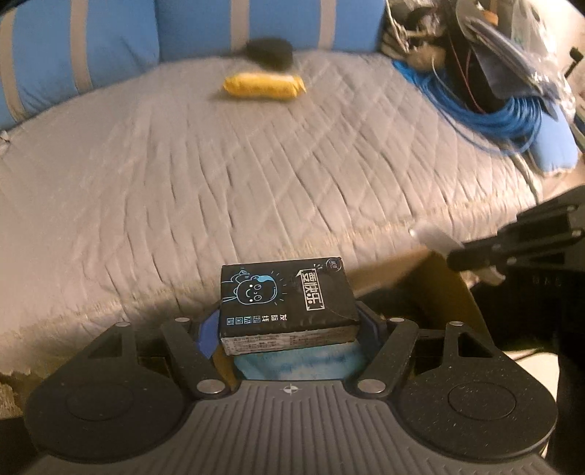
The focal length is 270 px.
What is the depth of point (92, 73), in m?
0.409
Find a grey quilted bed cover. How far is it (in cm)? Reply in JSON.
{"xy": [153, 180], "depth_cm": 30.9}
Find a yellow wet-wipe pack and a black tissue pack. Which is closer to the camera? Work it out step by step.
Yellow wet-wipe pack: pixel (244, 84), depth ~ 39.6 cm
Black tissue pack: pixel (285, 304), depth ~ 12.9 cm
Compare the depths: 12.9 < 39.6
Closer: black tissue pack
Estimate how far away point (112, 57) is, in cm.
40.3
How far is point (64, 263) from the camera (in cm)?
24.0
